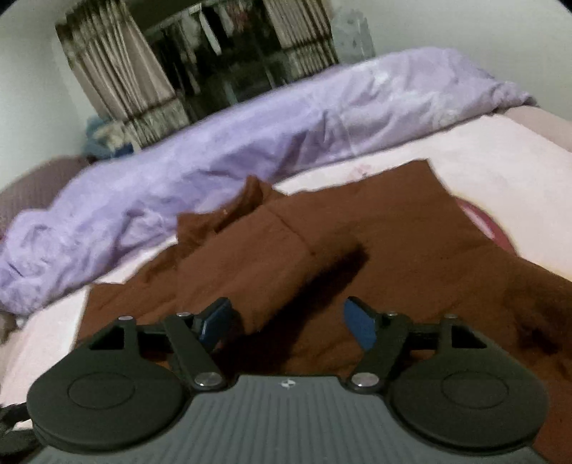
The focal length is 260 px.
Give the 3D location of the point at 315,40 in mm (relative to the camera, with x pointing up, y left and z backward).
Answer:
(1744, -256, -1896)

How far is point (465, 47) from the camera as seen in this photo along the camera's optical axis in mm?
863

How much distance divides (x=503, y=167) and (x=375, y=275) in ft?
0.97

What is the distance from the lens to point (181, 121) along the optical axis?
206.0 centimetres

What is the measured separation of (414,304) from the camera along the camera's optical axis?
0.468ft

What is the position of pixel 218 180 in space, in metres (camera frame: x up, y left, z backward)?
(0.106, 0.131, -0.490)

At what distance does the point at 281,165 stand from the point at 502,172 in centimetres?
36.5

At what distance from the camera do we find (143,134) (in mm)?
1969

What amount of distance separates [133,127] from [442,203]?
8.086ft

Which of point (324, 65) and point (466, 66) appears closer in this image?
point (466, 66)

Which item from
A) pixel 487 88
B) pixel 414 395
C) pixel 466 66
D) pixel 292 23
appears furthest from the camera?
pixel 292 23

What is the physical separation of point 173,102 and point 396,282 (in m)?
2.43

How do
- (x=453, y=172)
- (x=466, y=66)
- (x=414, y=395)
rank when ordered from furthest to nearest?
1. (x=466, y=66)
2. (x=453, y=172)
3. (x=414, y=395)

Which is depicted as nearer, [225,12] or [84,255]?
[84,255]

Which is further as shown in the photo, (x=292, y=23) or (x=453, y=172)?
(x=292, y=23)

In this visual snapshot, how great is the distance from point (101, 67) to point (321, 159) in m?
2.56

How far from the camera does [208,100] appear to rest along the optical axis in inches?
110.79

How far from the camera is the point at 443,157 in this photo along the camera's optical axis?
34.0 cm

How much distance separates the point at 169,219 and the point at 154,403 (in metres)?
0.49

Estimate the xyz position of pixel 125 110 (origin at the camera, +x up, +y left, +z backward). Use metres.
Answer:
(1.123, 1.439, -1.859)

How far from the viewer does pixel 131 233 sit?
1.615 ft

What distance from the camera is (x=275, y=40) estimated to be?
2.45m

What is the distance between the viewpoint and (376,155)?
1.357 ft
